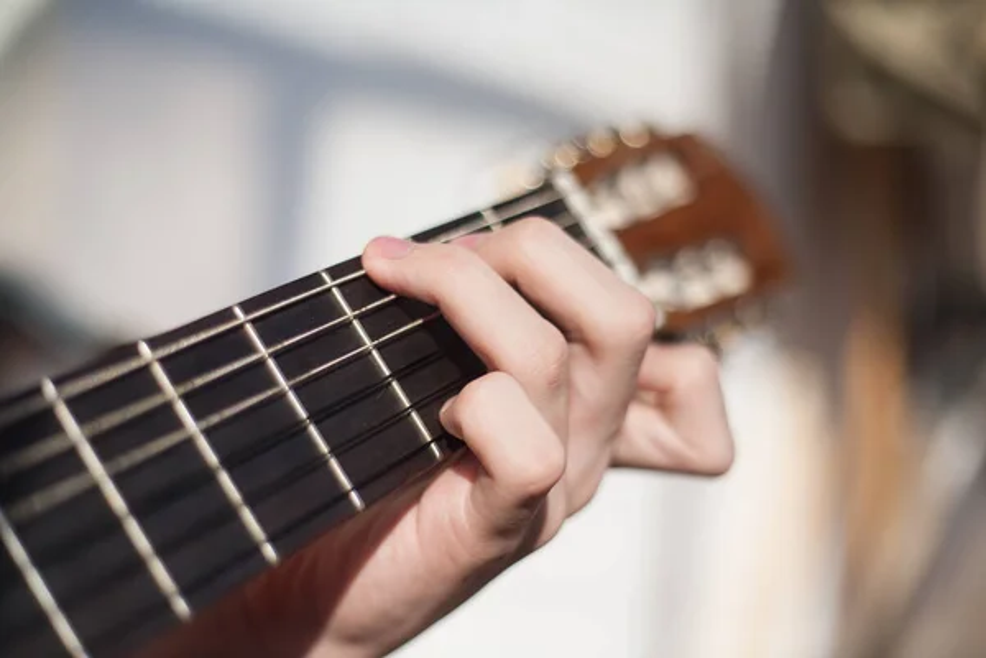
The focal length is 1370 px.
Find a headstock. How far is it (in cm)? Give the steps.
Pixel: (674, 222)
Endpoints: (577, 140), (761, 296)
Apparent size = sqrt((761 - 577)**2 + (296 - 140)**2) = 241 px
True size ~ 7.3 cm
Distance = focal length * true size / apparent size = 1370 * 7.3 / 241 = 41.5 cm
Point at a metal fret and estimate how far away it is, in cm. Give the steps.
Pixel: (117, 502)
Endpoints: (43, 380), (186, 617)
Apparent size = sqrt((186 - 43)**2 + (617 - 380)**2) = 277 px
True size ~ 5.6 cm
Distance = focal length * true size / apparent size = 1370 * 5.6 / 277 = 27.7 cm
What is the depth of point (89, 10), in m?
0.511
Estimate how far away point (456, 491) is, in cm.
33.1
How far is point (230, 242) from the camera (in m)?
0.532
